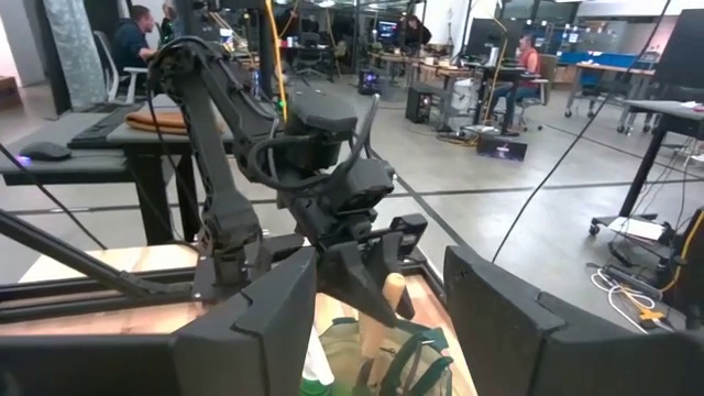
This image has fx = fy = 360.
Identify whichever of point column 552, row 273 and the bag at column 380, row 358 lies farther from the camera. Point column 552, row 273 is the more distant one.
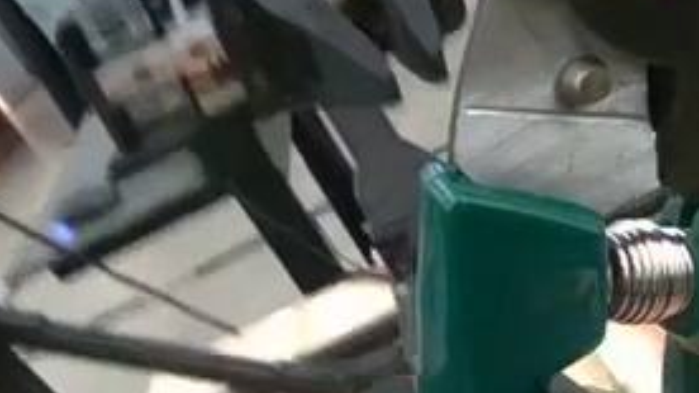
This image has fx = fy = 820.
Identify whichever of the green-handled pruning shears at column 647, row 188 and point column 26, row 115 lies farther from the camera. Point column 26, row 115 is the more distant one.
